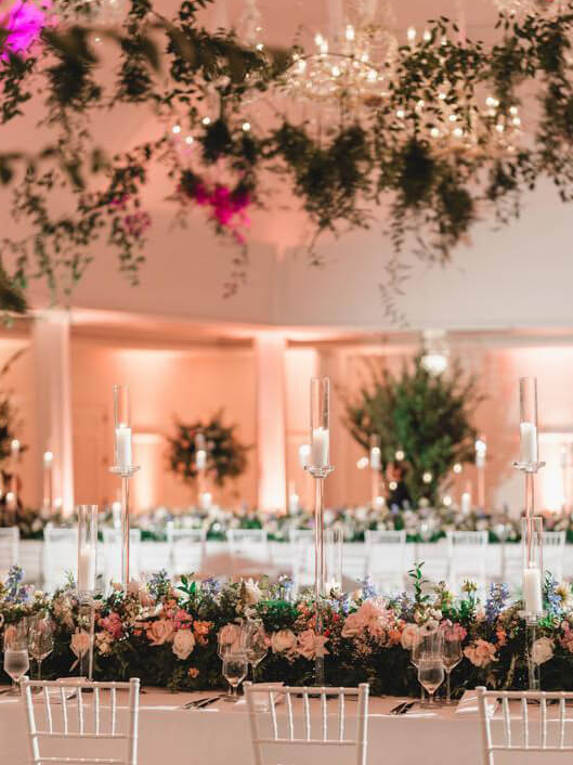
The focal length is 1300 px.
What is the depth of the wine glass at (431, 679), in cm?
441.8
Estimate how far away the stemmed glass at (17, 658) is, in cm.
463.7
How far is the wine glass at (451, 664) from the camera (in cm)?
444.9
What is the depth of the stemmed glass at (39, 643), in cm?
475.0
